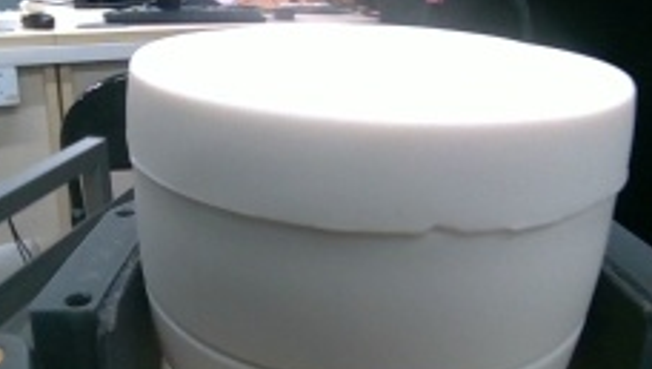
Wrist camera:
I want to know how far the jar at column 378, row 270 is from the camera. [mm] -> 58
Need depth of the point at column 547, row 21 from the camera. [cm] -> 153.8
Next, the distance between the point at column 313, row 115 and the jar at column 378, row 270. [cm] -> 1.6
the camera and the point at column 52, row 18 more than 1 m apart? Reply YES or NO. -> YES
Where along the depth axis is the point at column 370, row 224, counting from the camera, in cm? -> 5.6
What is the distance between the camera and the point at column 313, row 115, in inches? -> 2.2
